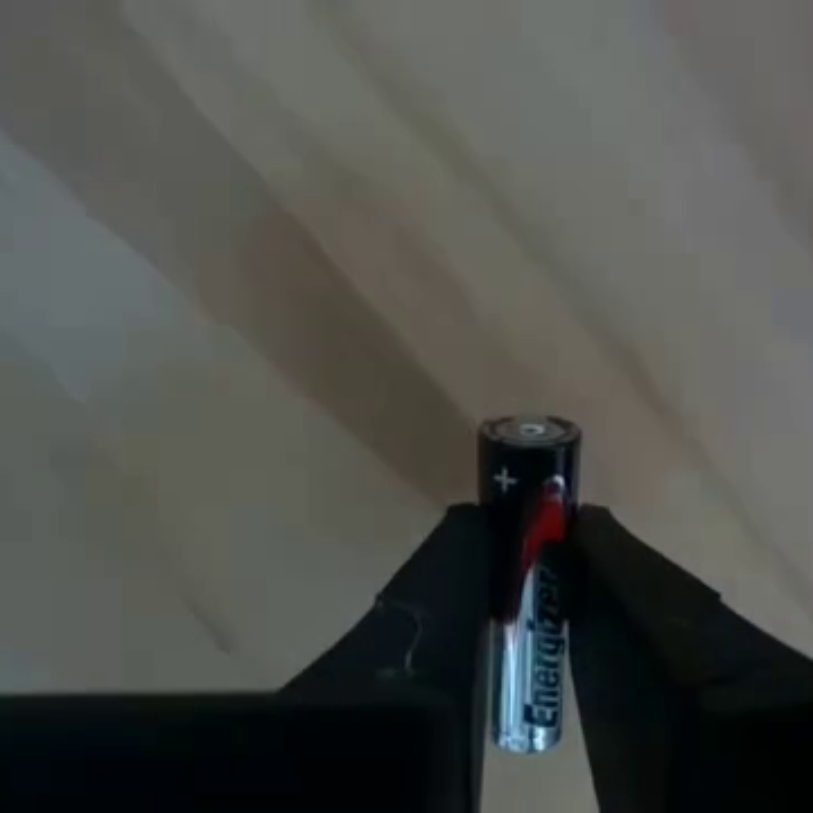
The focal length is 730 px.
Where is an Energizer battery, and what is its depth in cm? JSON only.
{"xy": [525, 443], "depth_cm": 9.3}
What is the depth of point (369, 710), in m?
0.03
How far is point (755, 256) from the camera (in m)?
0.12
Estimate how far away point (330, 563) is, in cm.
12.8
